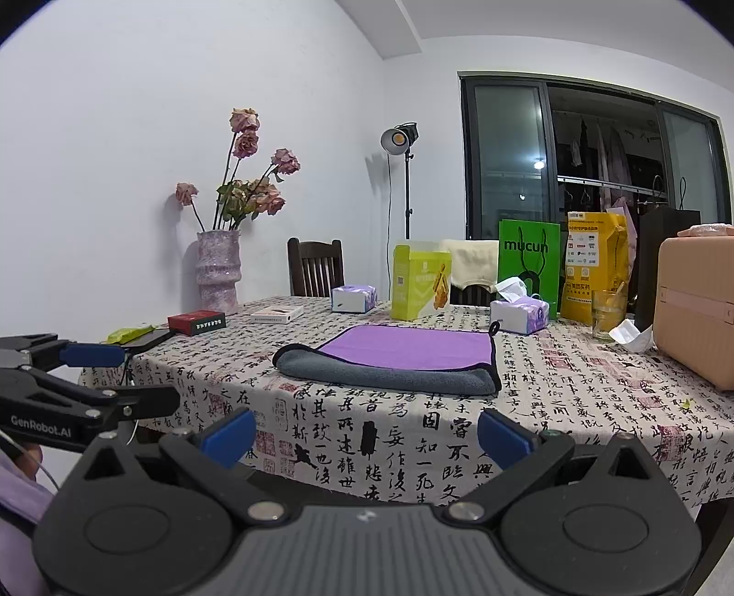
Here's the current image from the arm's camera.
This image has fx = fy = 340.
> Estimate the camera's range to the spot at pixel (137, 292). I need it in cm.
Roughly 72.3 cm from the viewpoint.
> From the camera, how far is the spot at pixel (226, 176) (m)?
I'd say 0.970 m.
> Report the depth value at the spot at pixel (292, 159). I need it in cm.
It's roughly 86.5 cm from the lens.
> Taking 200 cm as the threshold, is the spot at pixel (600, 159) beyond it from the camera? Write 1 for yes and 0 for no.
1
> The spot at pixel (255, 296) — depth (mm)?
The camera is 1201 mm from the spot at pixel (255, 296).
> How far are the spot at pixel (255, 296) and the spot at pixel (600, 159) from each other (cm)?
Close to 349.4 cm.
